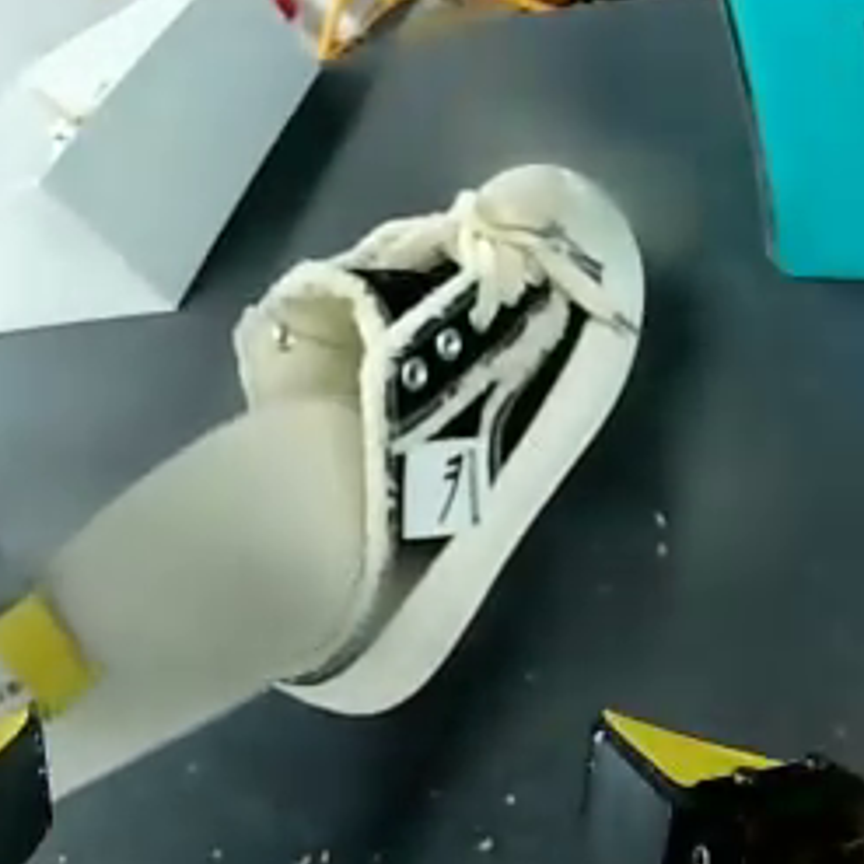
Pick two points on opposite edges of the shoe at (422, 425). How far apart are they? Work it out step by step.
Physical size ≈ 13.2 cm
Edge pixels: (250, 312), (539, 503)
Apparent size = √((539 - 250)² + (503 - 312)²) = 346 px
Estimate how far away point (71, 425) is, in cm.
52.1
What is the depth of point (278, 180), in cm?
53.9
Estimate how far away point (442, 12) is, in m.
1.926
